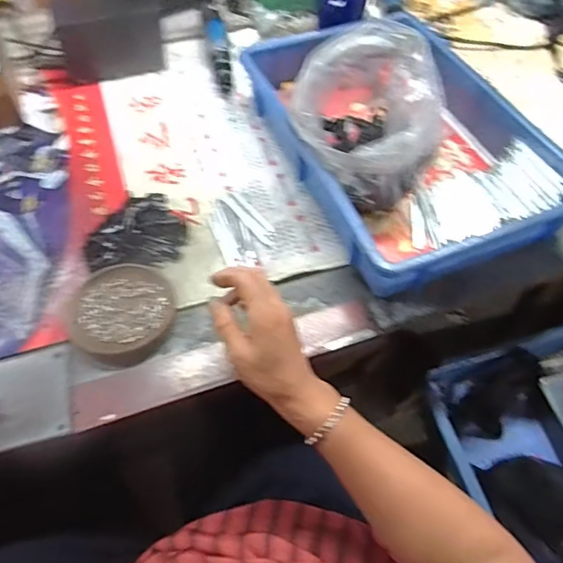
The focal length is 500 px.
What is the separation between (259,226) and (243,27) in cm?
44.2

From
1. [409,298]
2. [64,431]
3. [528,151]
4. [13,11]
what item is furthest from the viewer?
[13,11]

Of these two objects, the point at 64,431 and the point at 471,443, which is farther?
the point at 471,443

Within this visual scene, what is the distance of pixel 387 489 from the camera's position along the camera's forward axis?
42.1 cm

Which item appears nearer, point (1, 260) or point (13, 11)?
point (1, 260)

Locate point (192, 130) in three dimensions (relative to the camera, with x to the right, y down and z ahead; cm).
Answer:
(-12.9, -22.0, 73.1)

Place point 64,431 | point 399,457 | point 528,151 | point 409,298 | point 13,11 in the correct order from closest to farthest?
point 399,457, point 64,431, point 409,298, point 528,151, point 13,11

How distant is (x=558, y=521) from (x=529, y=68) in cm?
66.5

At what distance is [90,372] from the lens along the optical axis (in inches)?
20.20

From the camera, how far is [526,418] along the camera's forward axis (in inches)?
26.33

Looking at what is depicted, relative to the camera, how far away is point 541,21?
891mm

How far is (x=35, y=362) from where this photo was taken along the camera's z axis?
514 mm

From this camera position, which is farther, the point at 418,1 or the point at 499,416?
the point at 418,1

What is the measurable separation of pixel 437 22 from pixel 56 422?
866 millimetres

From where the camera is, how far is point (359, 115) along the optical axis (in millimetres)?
741

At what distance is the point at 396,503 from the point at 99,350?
0.322 metres

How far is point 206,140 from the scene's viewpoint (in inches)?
28.41

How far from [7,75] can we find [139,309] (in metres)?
0.491

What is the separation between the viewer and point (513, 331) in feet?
2.537

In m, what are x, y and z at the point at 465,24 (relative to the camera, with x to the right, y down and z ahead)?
(0.319, -0.447, 0.878)

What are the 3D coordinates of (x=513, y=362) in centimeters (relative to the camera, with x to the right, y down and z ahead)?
(29.7, 10.4, 64.9)

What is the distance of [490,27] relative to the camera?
2.873 feet

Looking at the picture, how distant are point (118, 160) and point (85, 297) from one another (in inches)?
9.23
